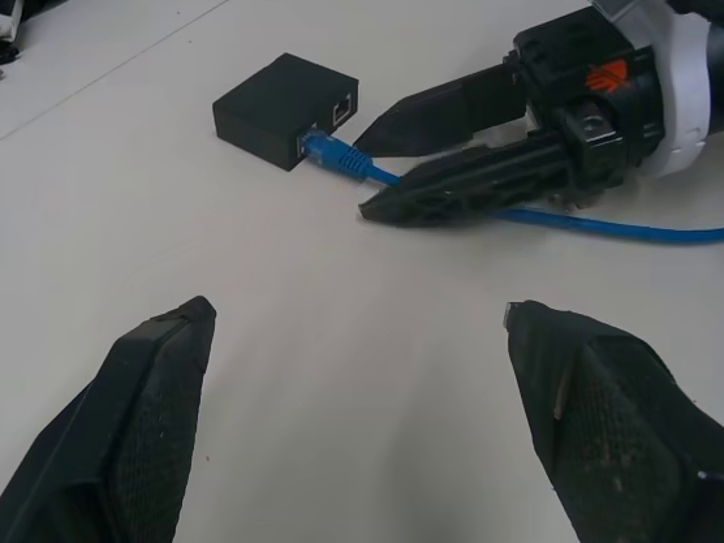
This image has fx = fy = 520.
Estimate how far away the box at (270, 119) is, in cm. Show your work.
Real span: about 5.9 cm
Opposite edges: (238, 148), (329, 69)
Apparent span = sqrt((329 - 238)^2 + (148 - 69)^2) = 121 px
Distance from the camera = focal length * real span / apparent span = 520 * 5.9 / 121 = 25.4 cm
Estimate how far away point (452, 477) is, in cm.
14.4
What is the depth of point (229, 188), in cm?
22.6
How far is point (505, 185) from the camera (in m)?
0.181
